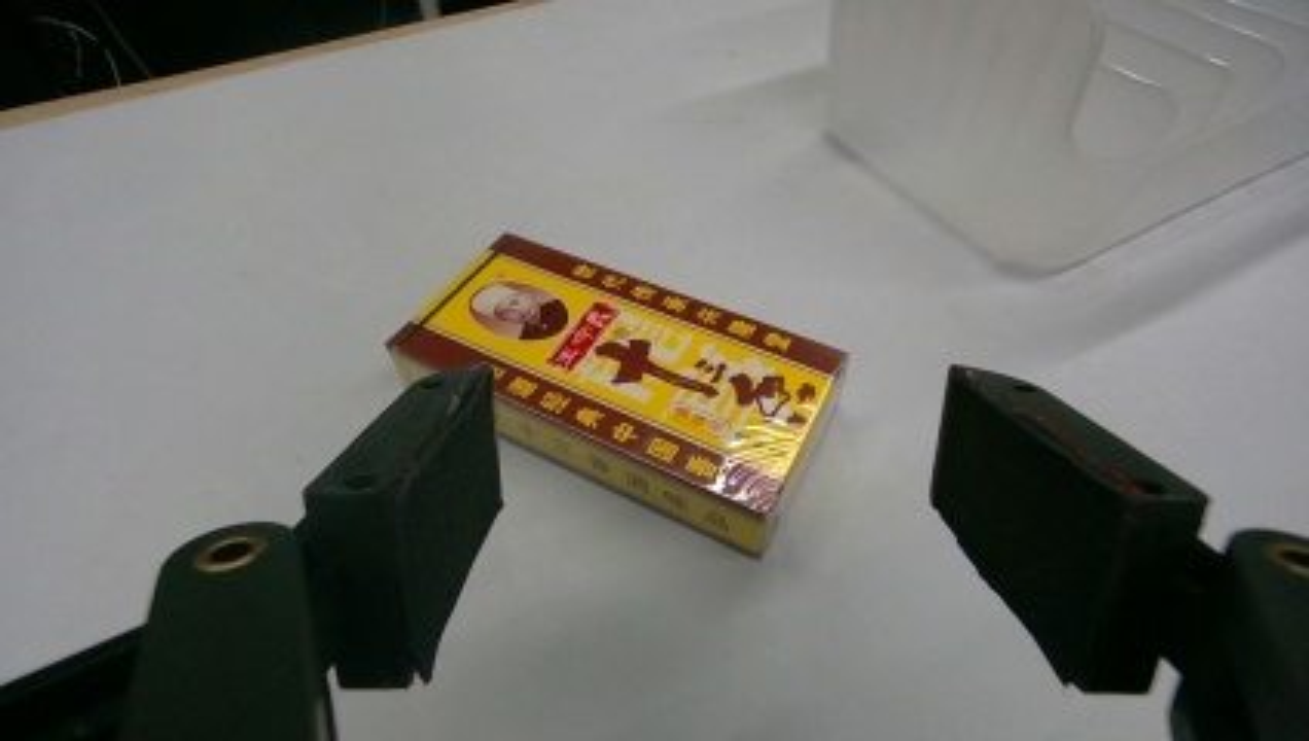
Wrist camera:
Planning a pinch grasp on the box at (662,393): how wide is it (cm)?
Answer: Probably around 6.1 centimeters.
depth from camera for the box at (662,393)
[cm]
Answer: The camera is 18.3 centimeters from the box at (662,393).
